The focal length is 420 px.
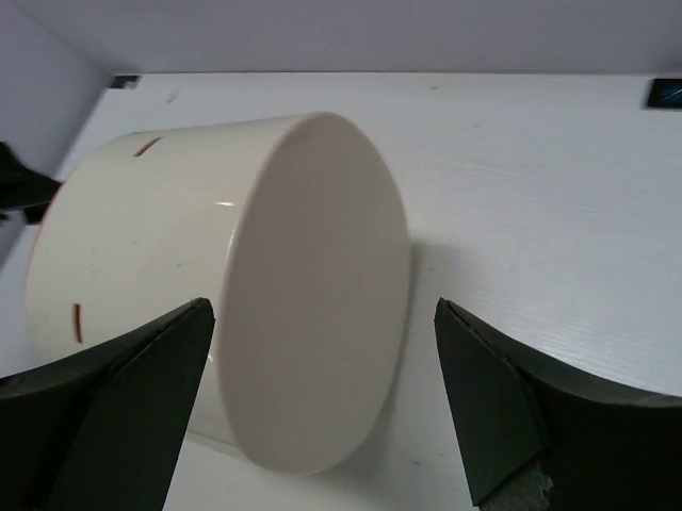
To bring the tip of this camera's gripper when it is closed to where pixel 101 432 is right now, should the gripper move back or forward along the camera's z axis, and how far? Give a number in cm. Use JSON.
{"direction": "back", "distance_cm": 6.8}

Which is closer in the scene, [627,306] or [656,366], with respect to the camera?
[656,366]

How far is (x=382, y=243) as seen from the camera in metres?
0.340

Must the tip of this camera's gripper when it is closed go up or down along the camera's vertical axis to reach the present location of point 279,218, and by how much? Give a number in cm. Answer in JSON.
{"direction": "up", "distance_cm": 3.9}

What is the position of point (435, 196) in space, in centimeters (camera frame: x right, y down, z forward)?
(9.7, -6.8, 43.1)

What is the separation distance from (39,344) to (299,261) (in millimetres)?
165

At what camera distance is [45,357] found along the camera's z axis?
247 mm

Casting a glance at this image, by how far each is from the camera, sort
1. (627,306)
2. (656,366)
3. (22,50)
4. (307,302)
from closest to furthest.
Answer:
(307,302) → (656,366) → (627,306) → (22,50)

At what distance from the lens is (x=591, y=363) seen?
0.316m

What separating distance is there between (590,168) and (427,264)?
6.57 inches

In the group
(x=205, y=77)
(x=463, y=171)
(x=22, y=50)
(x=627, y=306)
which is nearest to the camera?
(x=627, y=306)

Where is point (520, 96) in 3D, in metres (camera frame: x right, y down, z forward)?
(0.184, -0.170, 0.425)

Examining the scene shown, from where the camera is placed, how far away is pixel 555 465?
6.8 cm

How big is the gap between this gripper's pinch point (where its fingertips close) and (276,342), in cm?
8.6

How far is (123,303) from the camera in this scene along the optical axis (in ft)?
0.705

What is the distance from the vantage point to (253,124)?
0.248 m

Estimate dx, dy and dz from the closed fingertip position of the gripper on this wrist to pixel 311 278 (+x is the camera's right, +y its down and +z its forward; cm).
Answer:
(-1.2, -0.7, 10.2)

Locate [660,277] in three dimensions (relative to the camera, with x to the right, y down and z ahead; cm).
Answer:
(24.4, 1.2, 31.5)

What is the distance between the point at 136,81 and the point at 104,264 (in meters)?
0.777

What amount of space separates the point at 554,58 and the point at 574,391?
43.2 cm

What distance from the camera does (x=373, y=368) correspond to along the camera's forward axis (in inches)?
13.25

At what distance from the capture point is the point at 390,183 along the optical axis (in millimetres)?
349

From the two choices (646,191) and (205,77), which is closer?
(646,191)

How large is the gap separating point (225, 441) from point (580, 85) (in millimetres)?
434

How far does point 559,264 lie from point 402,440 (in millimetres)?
203

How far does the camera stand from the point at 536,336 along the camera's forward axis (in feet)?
1.117

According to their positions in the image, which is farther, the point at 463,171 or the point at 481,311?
the point at 463,171
